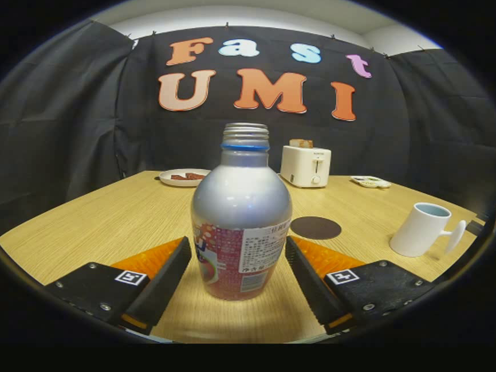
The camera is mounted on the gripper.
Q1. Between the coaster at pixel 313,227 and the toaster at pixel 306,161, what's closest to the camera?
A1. The coaster.

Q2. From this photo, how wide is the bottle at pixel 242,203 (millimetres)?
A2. About 62 millimetres.

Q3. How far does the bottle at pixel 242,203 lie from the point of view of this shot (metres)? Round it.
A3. About 0.10 metres.

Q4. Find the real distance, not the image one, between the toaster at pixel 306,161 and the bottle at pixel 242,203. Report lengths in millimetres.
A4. About 475 millimetres.

